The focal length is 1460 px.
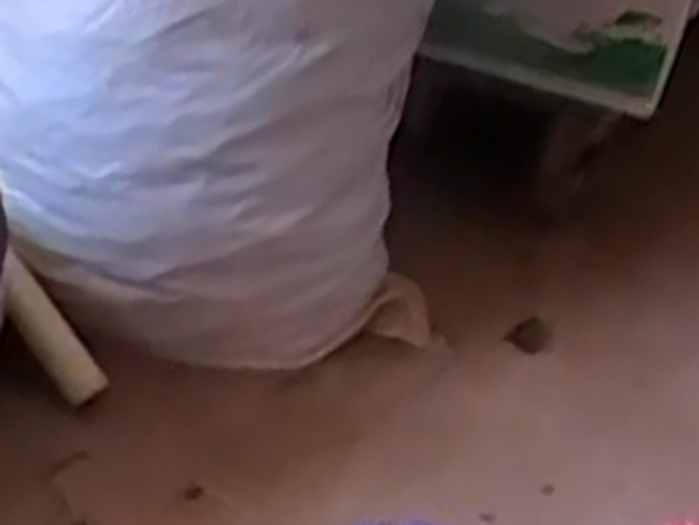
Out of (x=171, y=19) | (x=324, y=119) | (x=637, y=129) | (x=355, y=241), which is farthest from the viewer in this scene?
(x=637, y=129)

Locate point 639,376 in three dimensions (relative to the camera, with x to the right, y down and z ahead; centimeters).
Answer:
(25.1, 9.9, 130.1)

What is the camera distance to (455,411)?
1.206m

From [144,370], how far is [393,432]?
0.669ft

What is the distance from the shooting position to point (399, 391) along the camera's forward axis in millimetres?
1196

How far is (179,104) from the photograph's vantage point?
3.178 ft

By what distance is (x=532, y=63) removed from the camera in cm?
134.7

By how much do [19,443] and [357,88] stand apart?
0.353 m

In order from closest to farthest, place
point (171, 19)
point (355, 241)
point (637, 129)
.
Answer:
point (171, 19)
point (355, 241)
point (637, 129)

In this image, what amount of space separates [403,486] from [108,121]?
14.04 inches

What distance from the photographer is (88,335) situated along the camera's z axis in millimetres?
1094

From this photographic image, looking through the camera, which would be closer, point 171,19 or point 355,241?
point 171,19

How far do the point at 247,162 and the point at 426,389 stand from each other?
0.288 m

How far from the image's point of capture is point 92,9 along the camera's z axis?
3.131 feet

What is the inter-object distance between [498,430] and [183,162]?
37.0 centimetres

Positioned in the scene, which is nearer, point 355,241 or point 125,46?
point 125,46

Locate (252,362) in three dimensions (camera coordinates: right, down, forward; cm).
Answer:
(-7.6, 7.8, 114.4)

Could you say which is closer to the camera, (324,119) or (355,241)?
(324,119)

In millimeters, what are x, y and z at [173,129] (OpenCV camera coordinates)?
(-118, -89, 977)

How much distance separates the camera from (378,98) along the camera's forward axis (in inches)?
43.98

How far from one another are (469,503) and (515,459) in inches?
3.22

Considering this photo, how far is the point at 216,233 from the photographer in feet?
3.459

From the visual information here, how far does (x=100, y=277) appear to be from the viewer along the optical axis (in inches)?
41.86
